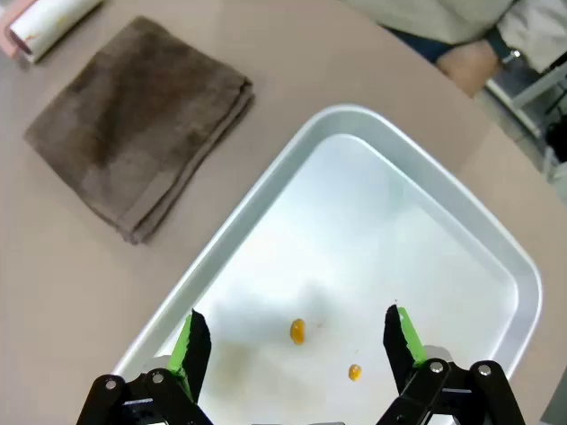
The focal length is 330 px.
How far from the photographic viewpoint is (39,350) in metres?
0.208

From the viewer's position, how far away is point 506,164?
305mm

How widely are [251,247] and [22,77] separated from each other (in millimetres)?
307

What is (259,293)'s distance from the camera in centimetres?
24.2

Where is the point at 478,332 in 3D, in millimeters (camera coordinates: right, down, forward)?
(187, 114, 262)

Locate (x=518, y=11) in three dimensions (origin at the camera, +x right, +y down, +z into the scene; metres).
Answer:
(0.287, -0.249, 0.270)

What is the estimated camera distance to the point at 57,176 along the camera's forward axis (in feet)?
0.784

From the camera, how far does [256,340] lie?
0.235 meters

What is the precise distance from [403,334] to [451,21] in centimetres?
40.2

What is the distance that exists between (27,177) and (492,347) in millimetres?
473

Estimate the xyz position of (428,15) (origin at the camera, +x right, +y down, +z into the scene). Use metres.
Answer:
(0.182, -0.250, 0.335)

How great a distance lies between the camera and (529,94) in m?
0.990

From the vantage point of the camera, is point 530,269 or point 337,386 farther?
point 530,269

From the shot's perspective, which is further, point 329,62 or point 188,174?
point 329,62

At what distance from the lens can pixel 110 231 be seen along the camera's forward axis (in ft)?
0.781

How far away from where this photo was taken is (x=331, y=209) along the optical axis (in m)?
0.263

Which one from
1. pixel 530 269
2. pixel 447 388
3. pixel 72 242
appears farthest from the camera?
pixel 530 269

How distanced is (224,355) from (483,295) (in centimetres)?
24.4

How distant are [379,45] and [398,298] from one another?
0.841ft

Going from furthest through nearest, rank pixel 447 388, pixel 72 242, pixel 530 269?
1. pixel 530 269
2. pixel 72 242
3. pixel 447 388

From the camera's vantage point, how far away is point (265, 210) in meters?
0.252

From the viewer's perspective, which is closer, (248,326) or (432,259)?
(248,326)

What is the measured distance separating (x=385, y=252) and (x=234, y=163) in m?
0.144
